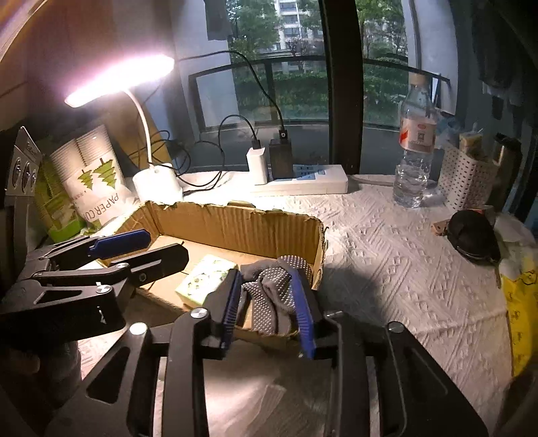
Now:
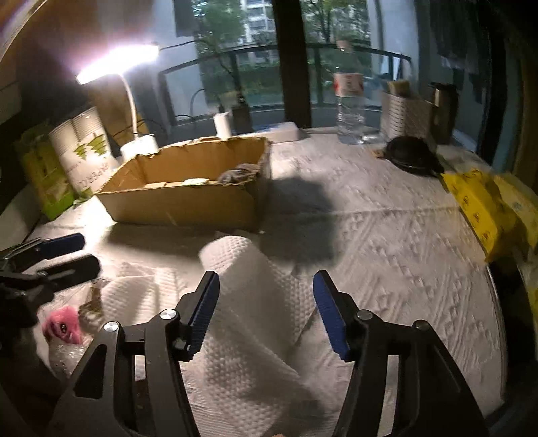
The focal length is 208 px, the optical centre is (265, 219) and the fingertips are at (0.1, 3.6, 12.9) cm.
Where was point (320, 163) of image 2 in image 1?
[375, 241]
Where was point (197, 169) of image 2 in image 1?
[223, 236]
